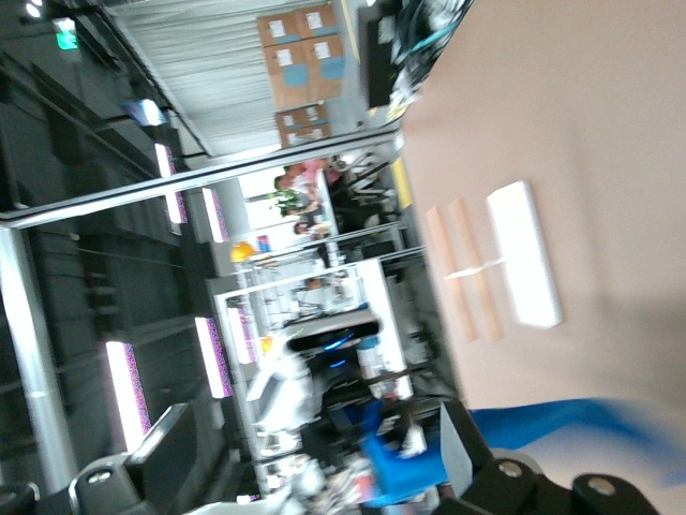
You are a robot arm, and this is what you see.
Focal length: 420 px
| more distant: the point at (x=383, y=37) or the point at (x=426, y=484) | the point at (x=383, y=37) |
| the point at (x=279, y=384) camera depth | 14.8 inches |
| nearer of the point at (x=607, y=138) and the point at (x=33, y=368) | the point at (x=607, y=138) |
| straight-line distance the point at (x=607, y=138) to the point at (x=426, y=484) | 17.3 inches |
| the point at (x=534, y=489) distance from lens | 3.9 inches |
| distance the point at (x=460, y=292) to the point at (x=33, y=368) | 43.3 inches |
| camera range to the point at (x=460, y=292) | 28.5 inches |
